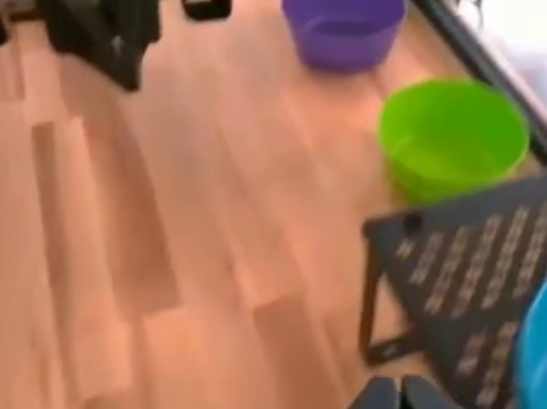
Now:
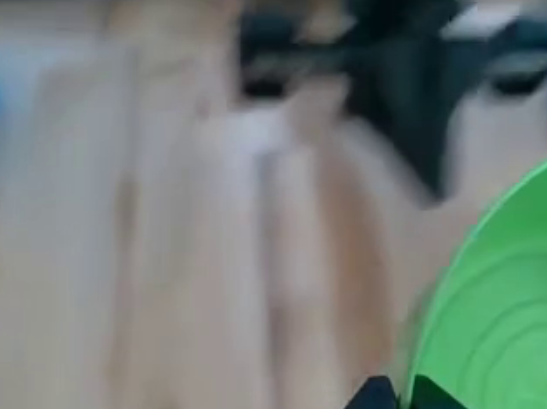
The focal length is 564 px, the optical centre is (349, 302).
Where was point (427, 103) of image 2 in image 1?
[105, 28]
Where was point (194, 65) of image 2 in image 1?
out of view
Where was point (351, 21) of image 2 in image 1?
out of view
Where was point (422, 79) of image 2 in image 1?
[99, 10]
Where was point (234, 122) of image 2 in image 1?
[11, 106]
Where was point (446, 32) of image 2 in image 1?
out of view
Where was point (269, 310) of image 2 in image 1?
[50, 246]
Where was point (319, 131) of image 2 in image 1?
[89, 100]
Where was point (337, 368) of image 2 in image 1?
[112, 278]
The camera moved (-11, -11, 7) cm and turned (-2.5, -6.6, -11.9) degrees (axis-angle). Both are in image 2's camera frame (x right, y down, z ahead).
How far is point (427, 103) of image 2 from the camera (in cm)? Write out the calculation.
Same point in image 1: (105, 28)
Lens distortion: small
With the camera's turn undone = (105, 28) rotated by (2.5, 6.6, 11.9) degrees = (236, -30)
Shift in x = 236 − 427 = -191 px
Pixels from centre = 236 − 349 = -113 px
Depth = (focal length × move right − pixels from centre × move ahead) ÷ shift = (564 × (-11) − (-113) × 7) ÷ (-191) = (-6204 − (-791)) ÷ (-191) = -5413 ÷ (-191) = 28.3 cm
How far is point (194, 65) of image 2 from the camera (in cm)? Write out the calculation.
Same point in image 1: out of view, so can't triangulate
Depth ≈ 49.2 cm
